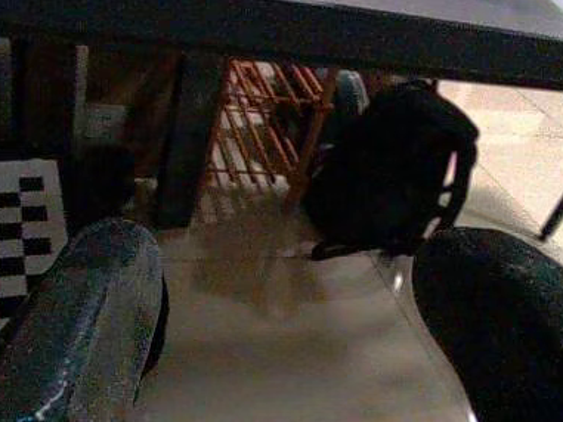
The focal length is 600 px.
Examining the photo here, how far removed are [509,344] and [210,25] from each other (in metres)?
0.120

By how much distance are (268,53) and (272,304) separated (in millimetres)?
945

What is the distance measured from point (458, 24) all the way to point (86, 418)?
166 millimetres

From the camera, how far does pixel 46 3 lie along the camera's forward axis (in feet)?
0.475

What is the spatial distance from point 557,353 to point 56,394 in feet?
0.179

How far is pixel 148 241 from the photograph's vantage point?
0.090 m

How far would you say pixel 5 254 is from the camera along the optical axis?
0.706 meters

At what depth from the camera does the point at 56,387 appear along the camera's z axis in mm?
60

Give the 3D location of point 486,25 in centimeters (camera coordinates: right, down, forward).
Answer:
(6.5, -5.9, 19.1)

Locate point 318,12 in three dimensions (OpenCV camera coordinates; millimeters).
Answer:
(10, -57, 170)

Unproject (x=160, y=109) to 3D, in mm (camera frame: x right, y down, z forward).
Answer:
(-257, -213, 1232)

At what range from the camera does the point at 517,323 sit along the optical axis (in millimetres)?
75

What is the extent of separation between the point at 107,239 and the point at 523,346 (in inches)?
2.20

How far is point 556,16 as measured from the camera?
0.727 ft

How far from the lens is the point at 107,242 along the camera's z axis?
0.267 feet

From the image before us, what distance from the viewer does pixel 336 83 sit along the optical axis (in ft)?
4.475

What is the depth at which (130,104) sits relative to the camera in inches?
47.28
